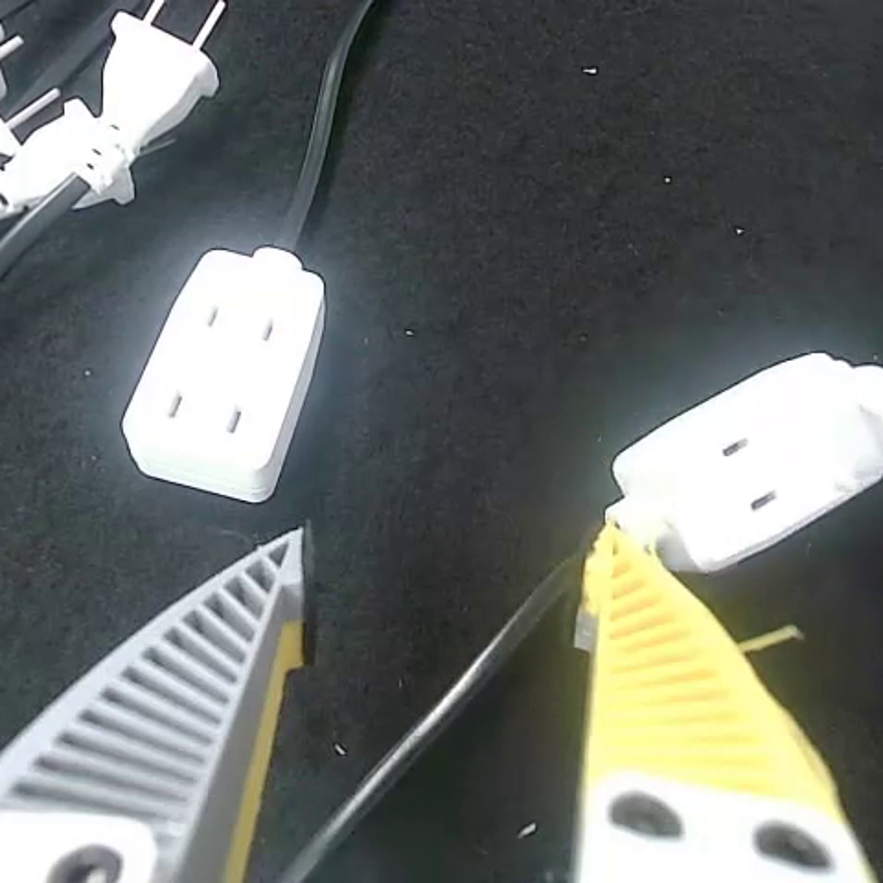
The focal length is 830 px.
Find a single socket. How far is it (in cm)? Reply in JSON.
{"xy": [764, 462], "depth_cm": 16.2}
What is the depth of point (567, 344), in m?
0.197
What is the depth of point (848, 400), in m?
0.158
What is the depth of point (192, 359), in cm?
16.5
